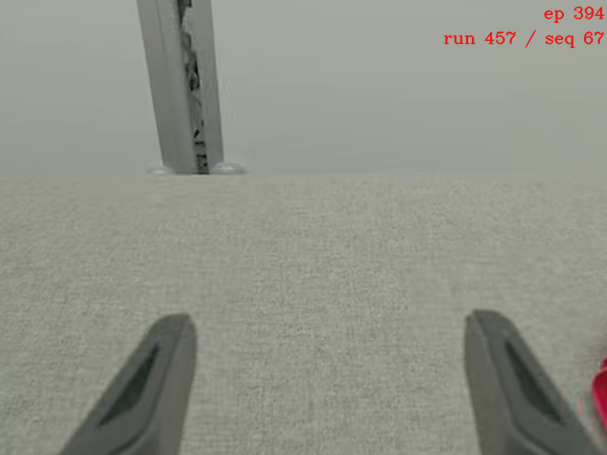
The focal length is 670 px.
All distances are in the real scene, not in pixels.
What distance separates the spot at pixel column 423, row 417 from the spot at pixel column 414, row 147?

roughly 0.477 metres

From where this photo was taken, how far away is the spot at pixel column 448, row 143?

roughly 0.681 metres

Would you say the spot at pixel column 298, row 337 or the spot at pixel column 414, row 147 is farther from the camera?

the spot at pixel column 414, row 147

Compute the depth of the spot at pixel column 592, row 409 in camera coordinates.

roughly 0.239 metres

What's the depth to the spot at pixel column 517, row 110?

roughly 0.659 metres

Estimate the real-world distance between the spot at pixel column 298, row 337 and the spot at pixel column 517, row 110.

roughly 0.471 metres

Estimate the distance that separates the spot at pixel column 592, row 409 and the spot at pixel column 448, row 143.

roughly 0.469 metres

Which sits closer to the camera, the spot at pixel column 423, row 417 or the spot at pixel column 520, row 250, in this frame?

the spot at pixel column 423, row 417

